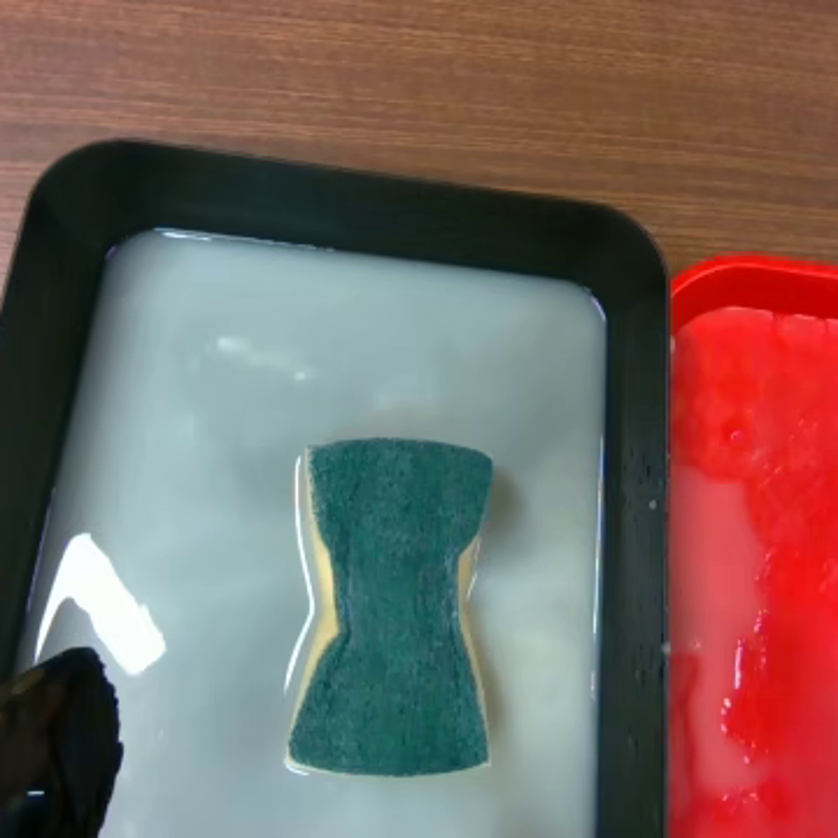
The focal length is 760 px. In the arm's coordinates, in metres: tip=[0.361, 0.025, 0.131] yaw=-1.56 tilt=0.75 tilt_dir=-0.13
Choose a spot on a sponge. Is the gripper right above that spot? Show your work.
Sponge: at (389, 713)
Going straight down, the gripper lands at: (433, 664)
Gap right in the picture: about -0.011 m
Gap up in the picture: about -0.013 m
Picture right, in the arm's axes = (cos(yaw), sin(yaw)) = (cos(-1.56), sin(-1.56)) = (0.011, -1.000)
Picture up, in the arm's axes = (-sin(yaw), cos(yaw)) = (1.000, 0.011)
Move = gap right * picture right + gap up * picture up = -0.011 * (0.011, -1.000) + (-0.013) * (1.000, 0.011) = (-0.013, 0.011) m
Goal = tip + move = (0.361, 0.025) + (-0.013, 0.011) = (0.348, 0.036) m
Distance to move = sqrt((-0.013)^2 + 0.011^2) = 0.017 m
Lined up (within 0.02 m)? 0.017 < 0.02, so yes
